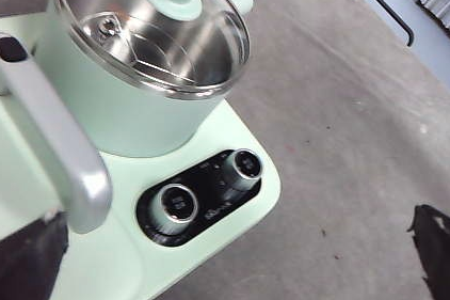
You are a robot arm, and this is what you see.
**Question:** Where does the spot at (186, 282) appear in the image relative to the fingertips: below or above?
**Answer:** below

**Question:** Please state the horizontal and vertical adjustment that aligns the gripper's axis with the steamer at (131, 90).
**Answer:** 7.4 cm left / 3.3 cm down

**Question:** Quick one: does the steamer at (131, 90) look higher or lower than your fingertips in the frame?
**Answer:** higher

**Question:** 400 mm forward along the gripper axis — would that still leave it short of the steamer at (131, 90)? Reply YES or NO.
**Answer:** NO

